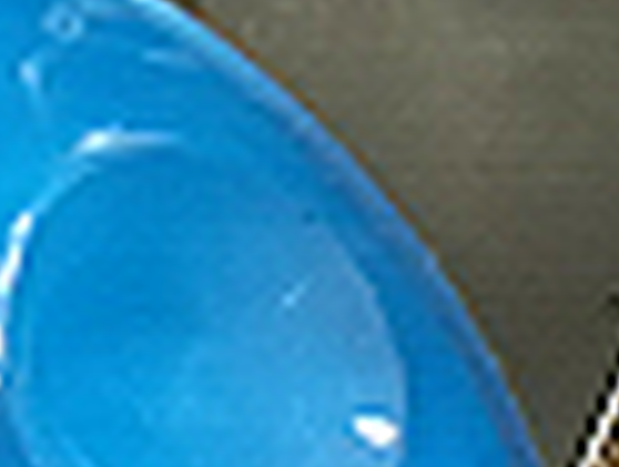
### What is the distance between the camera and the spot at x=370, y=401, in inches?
6.3in.

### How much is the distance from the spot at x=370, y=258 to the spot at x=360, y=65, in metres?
0.360m.

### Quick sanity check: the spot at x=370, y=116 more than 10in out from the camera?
Yes.

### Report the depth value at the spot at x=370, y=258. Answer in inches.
4.5in.

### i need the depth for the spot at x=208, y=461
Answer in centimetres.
17.9cm.

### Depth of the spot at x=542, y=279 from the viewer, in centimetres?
42.1cm.

